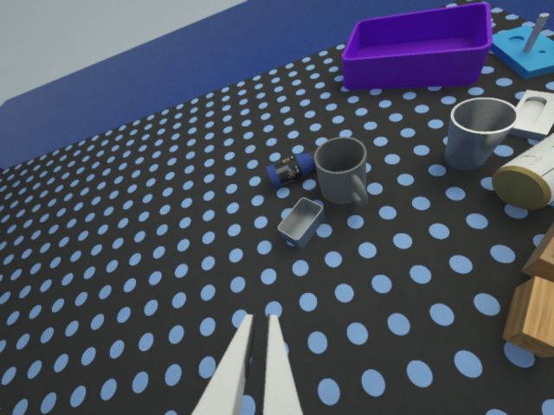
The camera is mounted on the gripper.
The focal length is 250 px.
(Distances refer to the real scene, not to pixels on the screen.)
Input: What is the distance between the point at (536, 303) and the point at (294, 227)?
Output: approx. 11.4 inches
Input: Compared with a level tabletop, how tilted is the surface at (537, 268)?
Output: approx. 90 deg
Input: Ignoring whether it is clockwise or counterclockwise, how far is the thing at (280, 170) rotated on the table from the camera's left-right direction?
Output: approx. 16 deg
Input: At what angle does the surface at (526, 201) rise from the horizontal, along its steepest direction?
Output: approx. 90 deg
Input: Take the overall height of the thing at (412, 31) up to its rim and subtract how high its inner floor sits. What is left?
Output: approx. 2.4 inches
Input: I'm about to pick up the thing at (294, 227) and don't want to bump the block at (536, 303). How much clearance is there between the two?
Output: approx. 9.7 inches
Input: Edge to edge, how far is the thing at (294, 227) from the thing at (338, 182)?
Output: approx. 1.1 inches
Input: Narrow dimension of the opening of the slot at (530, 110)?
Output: approx. 1.1 inches
